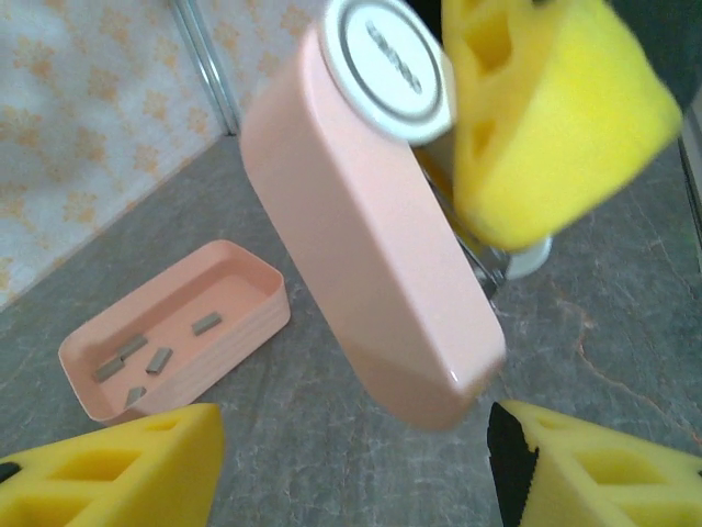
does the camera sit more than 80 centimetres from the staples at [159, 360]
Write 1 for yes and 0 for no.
0
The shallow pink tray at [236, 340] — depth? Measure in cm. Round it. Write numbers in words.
Thirty-five centimetres
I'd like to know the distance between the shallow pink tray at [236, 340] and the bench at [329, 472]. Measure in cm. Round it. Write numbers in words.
Thirteen centimetres
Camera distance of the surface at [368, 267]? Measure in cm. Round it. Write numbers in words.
Six centimetres
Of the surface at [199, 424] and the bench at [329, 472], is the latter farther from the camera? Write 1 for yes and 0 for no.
1
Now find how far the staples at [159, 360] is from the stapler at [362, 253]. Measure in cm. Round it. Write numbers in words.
Thirty-eight centimetres
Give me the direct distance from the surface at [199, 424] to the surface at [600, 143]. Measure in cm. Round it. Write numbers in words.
Nine centimetres
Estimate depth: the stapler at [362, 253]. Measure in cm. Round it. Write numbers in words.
Six centimetres
